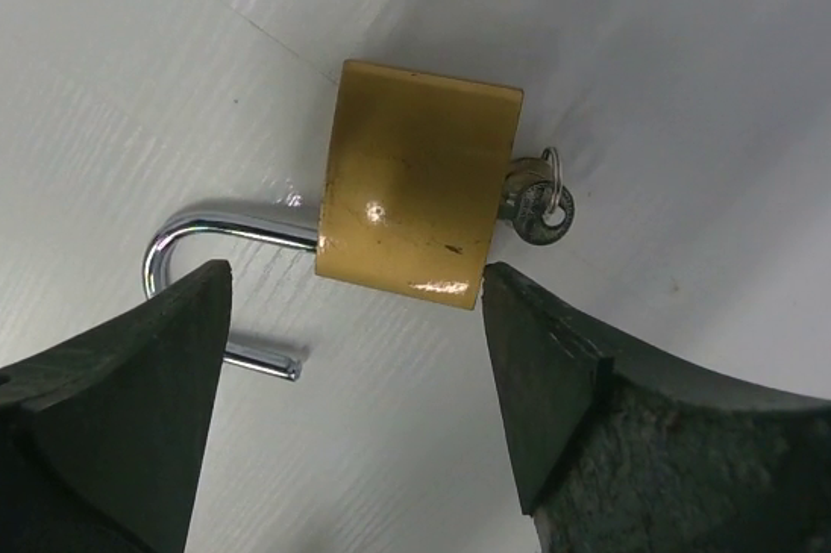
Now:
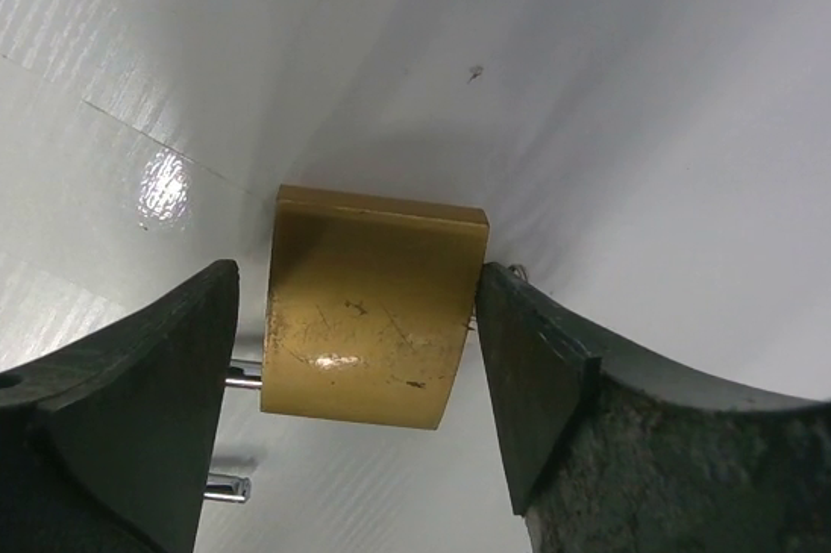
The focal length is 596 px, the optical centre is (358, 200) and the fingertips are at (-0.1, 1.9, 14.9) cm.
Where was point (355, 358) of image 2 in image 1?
[400, 215]
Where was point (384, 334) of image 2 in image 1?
[427, 193]
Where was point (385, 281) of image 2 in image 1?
[429, 139]
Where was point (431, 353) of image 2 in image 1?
[468, 217]
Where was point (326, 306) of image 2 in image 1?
[377, 162]
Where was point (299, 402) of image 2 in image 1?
[349, 265]
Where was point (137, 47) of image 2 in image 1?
out of view
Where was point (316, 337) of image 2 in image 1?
[366, 189]
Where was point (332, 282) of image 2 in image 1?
[383, 138]
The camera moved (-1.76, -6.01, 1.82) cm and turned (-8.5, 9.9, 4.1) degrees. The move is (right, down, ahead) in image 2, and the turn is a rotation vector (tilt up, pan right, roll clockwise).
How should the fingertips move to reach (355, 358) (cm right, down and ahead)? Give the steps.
In image 1: (400, 215)
Lens distortion: small
Without the rotation = (400, 215) rotated by (8.5, -9.9, -4.1) degrees = (294, 127)
Shift in y = 127 - 358 = -231 px
Pixels from centre = 127 - 200 = -73 px
Depth = (focal length * move down - pixels from centre * move ahead) / shift = (596 * (-6.01) - (-73) * 1.82) / (-231) = (-3581.96 - (-132.86)) / (-231) = -3449.1 / (-231) = 14.9 cm
Right of the camera = (x - centre x) * depth / focal length = (355 - 358) * 14.9 / 596 = -0.1 cm
Down from the camera = (y - centre y) * depth / focal length = (358 - 200) * 14.9 / 596 = 4.0 cm
From the fingertips = (right, down, depth) - fingertips = (-0.1, 4.0, 14.9) - (-0.1, 1.9, 14.9) = (0.0, 2.1, 0.0) cm
Would closing now pinch that exact spot? maybe
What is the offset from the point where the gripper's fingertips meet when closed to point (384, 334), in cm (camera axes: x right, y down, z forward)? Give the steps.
In image 1: (427, 193)
Lens distortion: small
Without the rotation = (427, 193) rotated by (8.5, -9.9, -4.1) degrees = (320, 103)
Shift in y = 103 - 334 = -231 px
Pixels from centre = 103 - 200 = -97 px
Depth = (focal length * move down - pixels from centre * move ahead) / shift = (596 * (-6.01) - (-97) * 1.82) / (-231) = (-3581.96 - (-176.54)) / (-231) = -3405.42 / (-231) = 14.7 cm
Right of the camera = (x - centre x) * depth / focal length = (384 - 358) * 14.7 / 596 = 0.6 cm
Down from the camera = (y - centre y) * depth / focal length = (334 - 200) * 14.7 / 596 = 3.3 cm
From the fingertips = (right, down, depth) - fingertips = (0.6, 3.3, 14.7) - (-0.1, 1.9, 14.9) = (0.7, 1.4, -0.2) cm
Would closing now pinch that exact spot? yes
